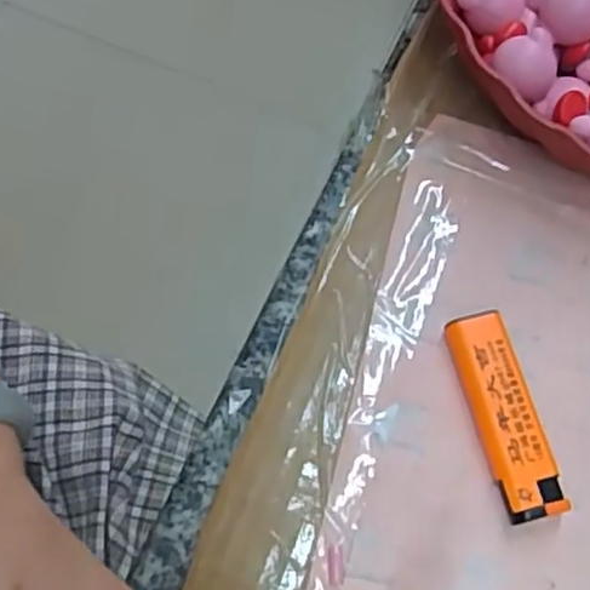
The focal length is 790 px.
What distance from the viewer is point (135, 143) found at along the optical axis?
153.6cm

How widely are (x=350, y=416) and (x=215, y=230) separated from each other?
1.312 metres

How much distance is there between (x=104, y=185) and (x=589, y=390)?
137.8cm

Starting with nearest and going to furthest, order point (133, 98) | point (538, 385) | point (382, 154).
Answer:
point (538, 385) → point (382, 154) → point (133, 98)

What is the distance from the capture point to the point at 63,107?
1.519 m

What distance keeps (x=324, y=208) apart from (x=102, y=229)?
4.349 feet

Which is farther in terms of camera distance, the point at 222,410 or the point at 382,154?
the point at 382,154

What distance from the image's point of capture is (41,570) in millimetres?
234

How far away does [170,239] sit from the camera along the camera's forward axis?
63.53 inches

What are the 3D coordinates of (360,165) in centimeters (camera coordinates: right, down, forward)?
(3.1, -6.1, 36.6)

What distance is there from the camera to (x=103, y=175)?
157.2 centimetres

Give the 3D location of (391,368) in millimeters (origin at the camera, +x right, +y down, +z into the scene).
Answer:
(40, 29, 327)

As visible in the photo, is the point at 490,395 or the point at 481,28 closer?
the point at 490,395

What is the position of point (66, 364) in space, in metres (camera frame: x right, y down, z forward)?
(-0.119, 0.035, 0.427)

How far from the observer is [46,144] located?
5.099ft

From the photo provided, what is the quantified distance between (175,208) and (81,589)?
139.1cm

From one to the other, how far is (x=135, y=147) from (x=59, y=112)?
0.512 ft

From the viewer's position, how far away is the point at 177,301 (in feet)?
5.401

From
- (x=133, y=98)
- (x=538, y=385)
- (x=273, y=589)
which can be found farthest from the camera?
(x=133, y=98)

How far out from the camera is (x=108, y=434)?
1.318 feet

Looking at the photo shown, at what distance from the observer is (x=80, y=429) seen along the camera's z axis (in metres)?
0.405

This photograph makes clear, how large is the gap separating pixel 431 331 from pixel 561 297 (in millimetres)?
60
